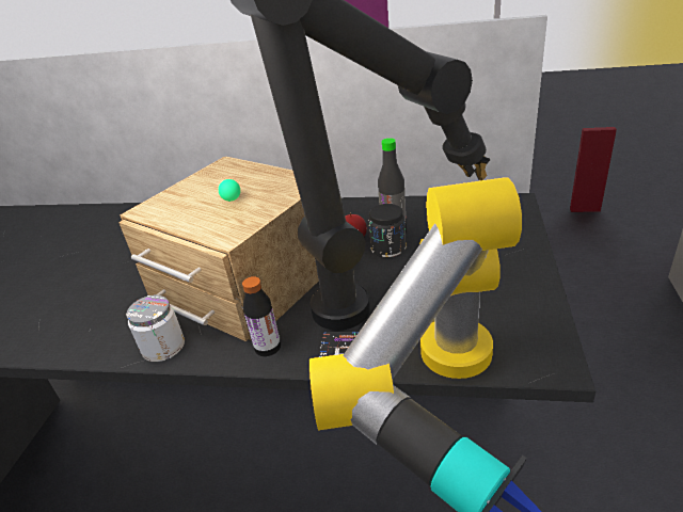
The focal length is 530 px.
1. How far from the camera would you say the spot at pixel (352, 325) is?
roughly 0.994 metres
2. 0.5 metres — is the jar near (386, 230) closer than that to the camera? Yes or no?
no
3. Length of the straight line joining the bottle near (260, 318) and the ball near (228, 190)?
roughly 0.262 metres
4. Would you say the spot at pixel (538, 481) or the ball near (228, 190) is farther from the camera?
the spot at pixel (538, 481)
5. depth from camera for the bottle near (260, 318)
roughly 0.913 metres
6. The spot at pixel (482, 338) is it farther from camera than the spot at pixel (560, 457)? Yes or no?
no
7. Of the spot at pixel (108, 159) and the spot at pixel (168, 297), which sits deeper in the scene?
the spot at pixel (108, 159)
